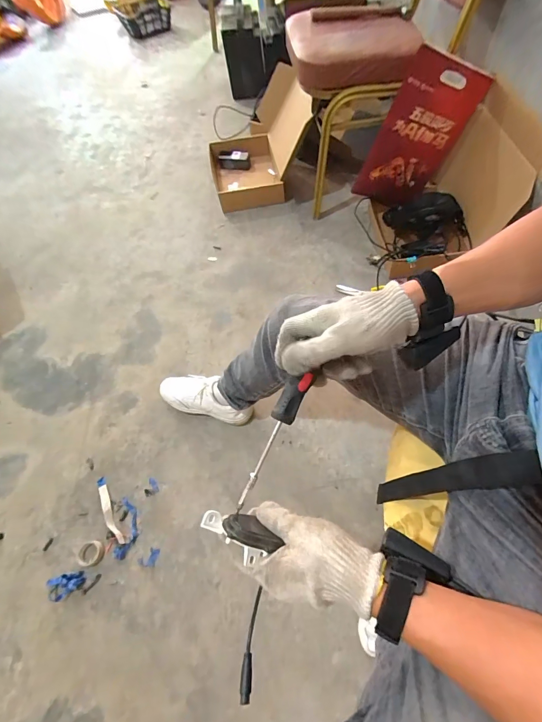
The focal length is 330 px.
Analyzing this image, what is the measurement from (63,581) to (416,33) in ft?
6.151

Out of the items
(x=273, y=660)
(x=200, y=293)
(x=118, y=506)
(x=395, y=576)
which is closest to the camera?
(x=395, y=576)

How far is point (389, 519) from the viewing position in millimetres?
462

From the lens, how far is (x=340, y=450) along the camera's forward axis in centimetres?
85.0

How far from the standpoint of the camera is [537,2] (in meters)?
0.751

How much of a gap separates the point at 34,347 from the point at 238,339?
2.111 feet

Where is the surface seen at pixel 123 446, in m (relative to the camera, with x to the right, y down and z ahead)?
(-0.386, 0.242, 0.937)

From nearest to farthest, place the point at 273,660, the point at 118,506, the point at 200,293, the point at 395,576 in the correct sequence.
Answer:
the point at 395,576, the point at 273,660, the point at 118,506, the point at 200,293

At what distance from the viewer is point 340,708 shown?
1.947 feet

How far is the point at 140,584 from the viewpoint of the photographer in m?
0.741

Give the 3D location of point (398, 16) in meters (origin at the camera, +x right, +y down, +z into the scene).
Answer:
(0.417, -1.081, 1.087)

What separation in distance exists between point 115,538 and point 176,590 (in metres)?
0.186

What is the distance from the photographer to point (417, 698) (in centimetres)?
24.6

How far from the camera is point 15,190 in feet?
5.281

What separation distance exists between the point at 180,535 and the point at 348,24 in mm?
1476

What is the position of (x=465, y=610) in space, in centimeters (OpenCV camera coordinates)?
(16.0, 20.5, 24.0)

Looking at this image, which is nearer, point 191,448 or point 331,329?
point 331,329

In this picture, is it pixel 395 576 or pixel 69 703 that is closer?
pixel 395 576

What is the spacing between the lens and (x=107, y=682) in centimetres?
66.1

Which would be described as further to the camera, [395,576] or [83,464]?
[83,464]

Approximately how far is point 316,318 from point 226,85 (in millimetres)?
2255

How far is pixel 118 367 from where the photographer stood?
3.499 ft

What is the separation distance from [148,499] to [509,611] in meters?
0.801
